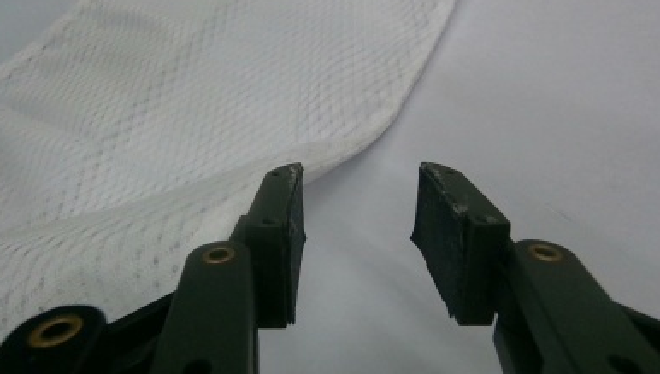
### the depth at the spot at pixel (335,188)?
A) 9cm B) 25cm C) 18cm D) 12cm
C) 18cm

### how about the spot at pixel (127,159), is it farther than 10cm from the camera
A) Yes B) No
A) Yes

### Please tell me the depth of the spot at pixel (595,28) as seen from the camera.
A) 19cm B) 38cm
A) 19cm

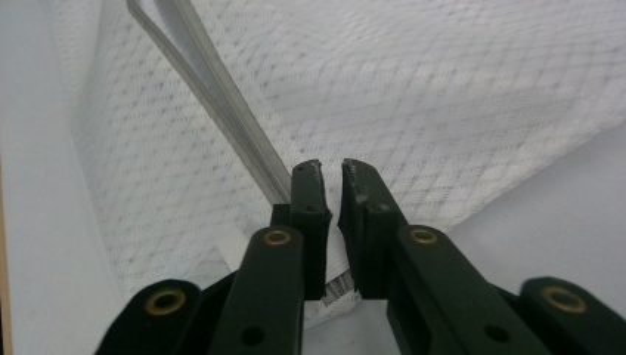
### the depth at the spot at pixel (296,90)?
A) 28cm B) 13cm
B) 13cm

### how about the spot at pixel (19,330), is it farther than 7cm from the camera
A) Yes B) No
A) Yes

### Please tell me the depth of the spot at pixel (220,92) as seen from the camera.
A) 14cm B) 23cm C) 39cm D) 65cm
A) 14cm

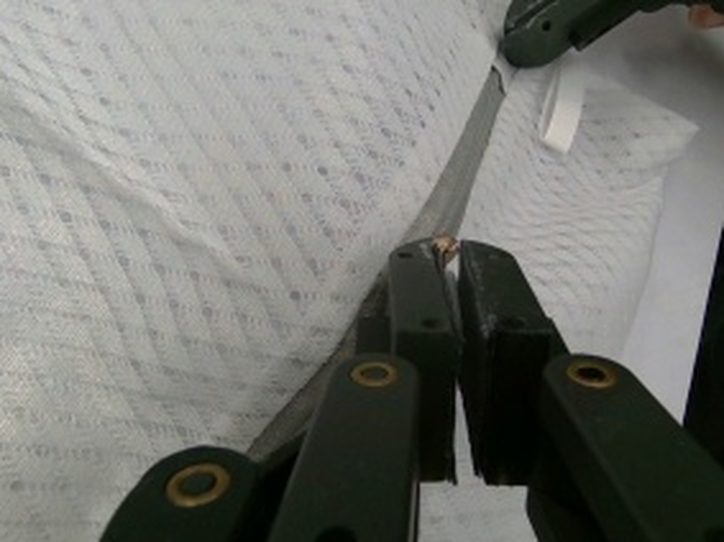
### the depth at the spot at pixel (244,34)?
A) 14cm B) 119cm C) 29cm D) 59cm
A) 14cm

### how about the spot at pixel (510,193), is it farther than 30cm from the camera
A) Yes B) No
B) No

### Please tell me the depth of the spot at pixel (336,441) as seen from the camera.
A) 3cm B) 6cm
B) 6cm

